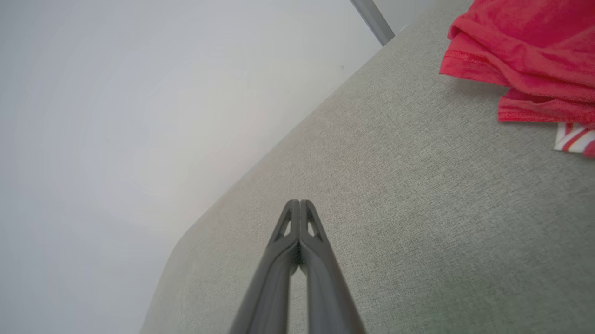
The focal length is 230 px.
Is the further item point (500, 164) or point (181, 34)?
point (181, 34)

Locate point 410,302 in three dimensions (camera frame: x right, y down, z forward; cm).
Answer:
(8.1, 9.5, 15.8)

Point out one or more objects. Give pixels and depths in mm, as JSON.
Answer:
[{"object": "garment", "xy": [525, 51], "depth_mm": 145}]

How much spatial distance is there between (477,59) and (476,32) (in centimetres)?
2.4

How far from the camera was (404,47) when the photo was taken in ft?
1.07

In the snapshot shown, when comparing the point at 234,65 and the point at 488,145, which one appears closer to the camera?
the point at 488,145

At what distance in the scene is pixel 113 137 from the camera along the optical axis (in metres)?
0.53

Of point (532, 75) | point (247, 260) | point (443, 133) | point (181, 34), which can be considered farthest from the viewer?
point (181, 34)

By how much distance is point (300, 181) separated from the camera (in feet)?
1.05

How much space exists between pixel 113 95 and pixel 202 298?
470 mm

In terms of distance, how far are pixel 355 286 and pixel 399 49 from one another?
1.059ft

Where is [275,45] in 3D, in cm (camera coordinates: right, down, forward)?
(-4.5, -28.0, 52.0)

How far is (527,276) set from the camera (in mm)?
122

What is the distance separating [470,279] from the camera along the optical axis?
0.461 feet

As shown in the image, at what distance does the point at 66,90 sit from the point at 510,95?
0.72 metres

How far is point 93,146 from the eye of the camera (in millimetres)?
528

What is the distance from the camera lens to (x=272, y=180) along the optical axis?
390 millimetres

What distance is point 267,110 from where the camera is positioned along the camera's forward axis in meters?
0.57
